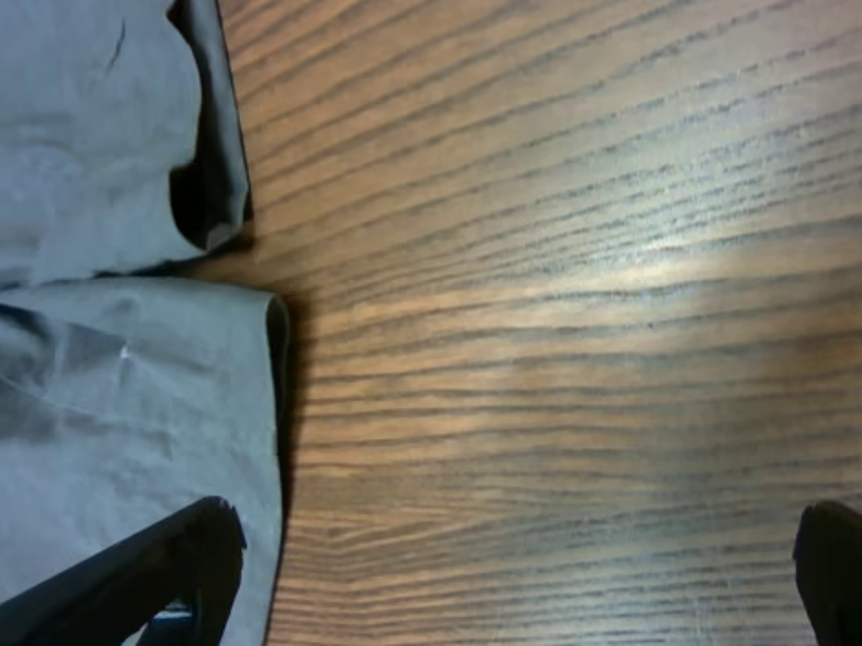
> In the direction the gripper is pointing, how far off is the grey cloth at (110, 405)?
approximately 122 millimetres
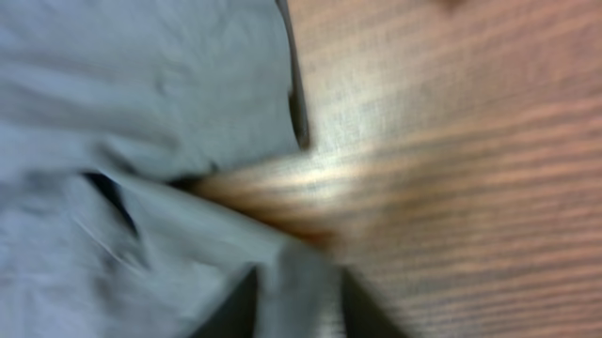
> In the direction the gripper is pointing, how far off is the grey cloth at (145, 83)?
approximately 112 millimetres
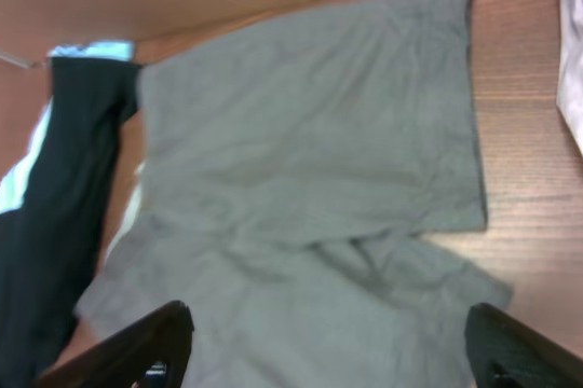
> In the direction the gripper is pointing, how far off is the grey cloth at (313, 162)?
approximately 330 millimetres
